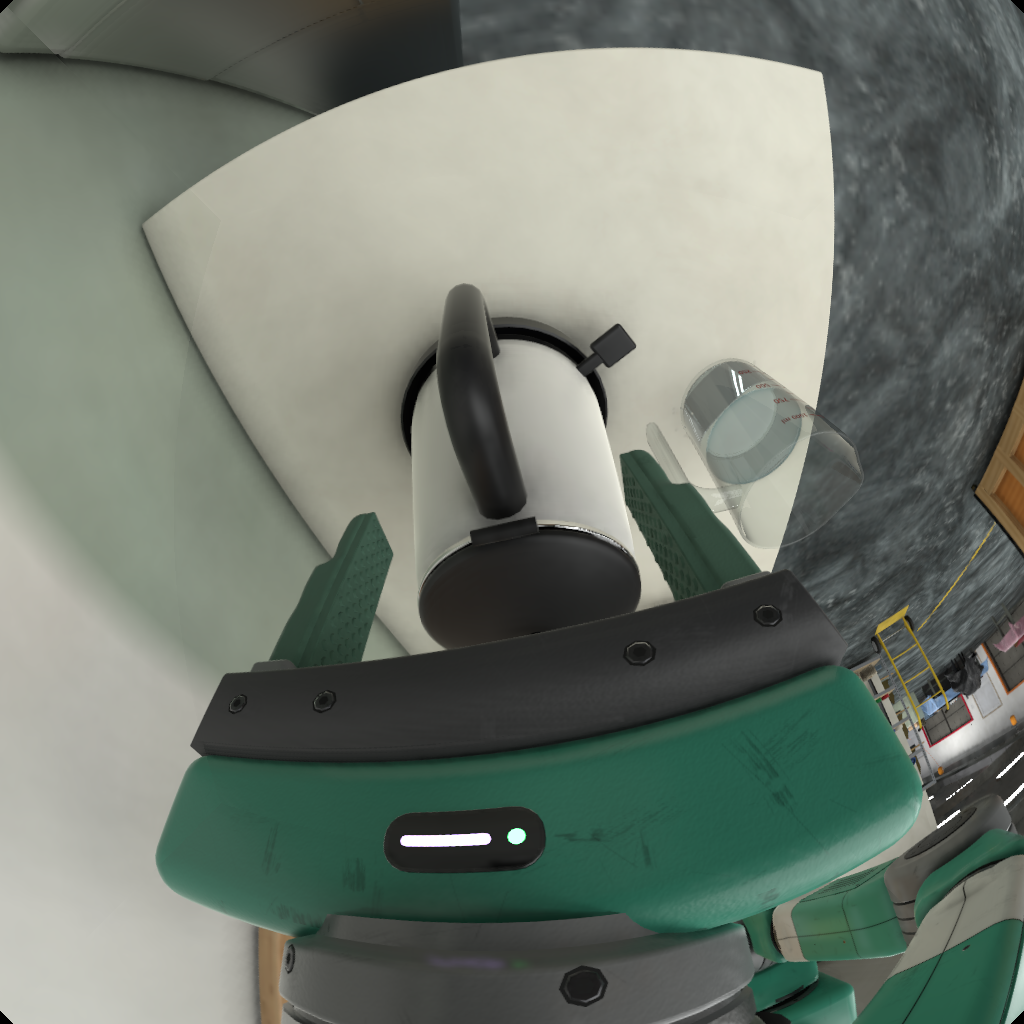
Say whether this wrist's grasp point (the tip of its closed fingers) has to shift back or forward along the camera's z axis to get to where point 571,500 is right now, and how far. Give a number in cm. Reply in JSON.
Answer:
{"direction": "forward", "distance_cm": 4.6}

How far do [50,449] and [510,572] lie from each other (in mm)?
287

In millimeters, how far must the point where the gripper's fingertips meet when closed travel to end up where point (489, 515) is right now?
37

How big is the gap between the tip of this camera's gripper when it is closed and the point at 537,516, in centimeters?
4.0

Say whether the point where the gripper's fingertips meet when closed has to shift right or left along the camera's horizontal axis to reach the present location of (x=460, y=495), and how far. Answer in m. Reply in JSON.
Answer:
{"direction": "left", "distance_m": 0.021}

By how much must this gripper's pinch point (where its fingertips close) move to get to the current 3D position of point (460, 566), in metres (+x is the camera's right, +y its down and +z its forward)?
(-0.018, 0.026, 0.035)

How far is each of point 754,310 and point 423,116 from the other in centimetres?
32.0

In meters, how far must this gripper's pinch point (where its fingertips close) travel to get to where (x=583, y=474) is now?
0.077

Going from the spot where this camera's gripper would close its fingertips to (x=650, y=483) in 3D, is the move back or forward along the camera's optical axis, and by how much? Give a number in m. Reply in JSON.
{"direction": "back", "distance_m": 0.031}

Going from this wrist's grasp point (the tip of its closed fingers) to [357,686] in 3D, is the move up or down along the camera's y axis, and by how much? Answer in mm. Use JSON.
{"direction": "down", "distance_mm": 31}

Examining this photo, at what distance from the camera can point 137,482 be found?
0.736 feet

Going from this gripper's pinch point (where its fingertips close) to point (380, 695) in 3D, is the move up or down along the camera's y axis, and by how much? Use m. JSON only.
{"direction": "down", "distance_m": 0.031}

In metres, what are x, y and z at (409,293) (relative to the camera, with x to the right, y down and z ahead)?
(-0.080, -0.171, 0.301)

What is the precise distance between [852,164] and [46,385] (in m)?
1.813

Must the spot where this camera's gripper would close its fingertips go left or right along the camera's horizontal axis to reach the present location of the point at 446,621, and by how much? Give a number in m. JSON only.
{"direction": "left", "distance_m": 0.029}

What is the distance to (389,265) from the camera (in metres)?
0.283

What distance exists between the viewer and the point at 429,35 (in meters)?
0.348

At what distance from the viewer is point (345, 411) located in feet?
1.198

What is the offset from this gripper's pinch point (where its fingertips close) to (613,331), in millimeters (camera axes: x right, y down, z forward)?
(80, -132, 143)

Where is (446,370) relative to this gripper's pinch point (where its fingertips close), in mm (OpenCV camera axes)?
(-21, -52, 5)
